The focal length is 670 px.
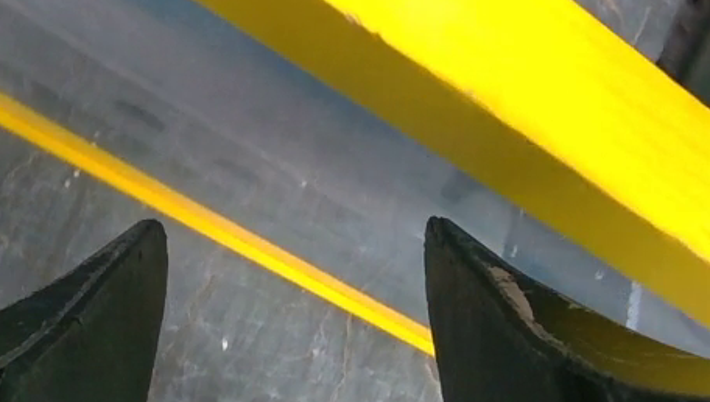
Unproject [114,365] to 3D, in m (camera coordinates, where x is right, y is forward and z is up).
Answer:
(-0.038, 0.104, -0.026)

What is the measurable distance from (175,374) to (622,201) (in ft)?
1.088

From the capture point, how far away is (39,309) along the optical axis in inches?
3.58

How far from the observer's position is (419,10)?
0.314ft

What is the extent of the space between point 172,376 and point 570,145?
0.334 metres

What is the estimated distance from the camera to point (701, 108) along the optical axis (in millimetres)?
117

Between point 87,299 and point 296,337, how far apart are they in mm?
337

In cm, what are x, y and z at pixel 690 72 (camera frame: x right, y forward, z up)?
(5.5, 11.4, 2.1)

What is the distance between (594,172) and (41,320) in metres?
0.083

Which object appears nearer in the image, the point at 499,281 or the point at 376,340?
the point at 499,281

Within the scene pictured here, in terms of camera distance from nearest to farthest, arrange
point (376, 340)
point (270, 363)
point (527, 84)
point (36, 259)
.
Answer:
point (527, 84), point (36, 259), point (270, 363), point (376, 340)

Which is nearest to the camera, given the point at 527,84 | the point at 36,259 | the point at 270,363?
the point at 527,84

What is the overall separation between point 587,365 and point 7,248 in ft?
1.147

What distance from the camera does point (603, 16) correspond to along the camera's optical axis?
544 mm

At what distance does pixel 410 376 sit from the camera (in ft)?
1.500

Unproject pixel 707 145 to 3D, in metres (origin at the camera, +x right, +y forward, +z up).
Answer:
(0.059, 0.117, 0.010)

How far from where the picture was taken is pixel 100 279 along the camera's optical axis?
0.101m

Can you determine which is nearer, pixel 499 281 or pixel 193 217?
pixel 499 281

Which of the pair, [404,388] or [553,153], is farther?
[404,388]

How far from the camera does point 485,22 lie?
10.0 cm

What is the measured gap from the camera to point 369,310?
1.433ft

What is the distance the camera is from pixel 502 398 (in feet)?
0.312

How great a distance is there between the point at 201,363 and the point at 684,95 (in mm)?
337
